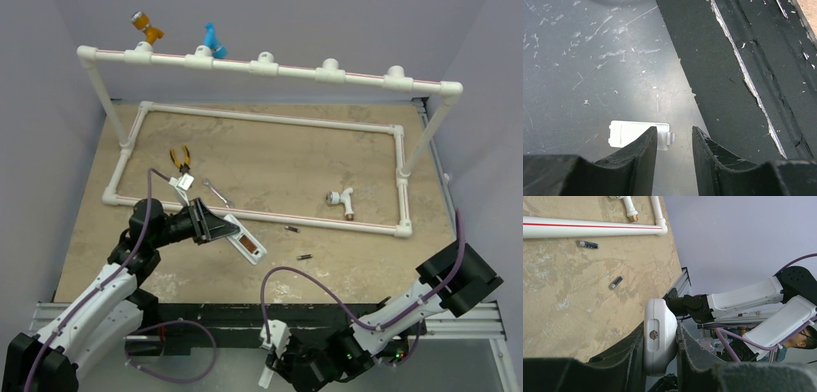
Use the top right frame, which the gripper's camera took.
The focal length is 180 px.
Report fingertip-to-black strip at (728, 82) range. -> Approx. 6.3 cm
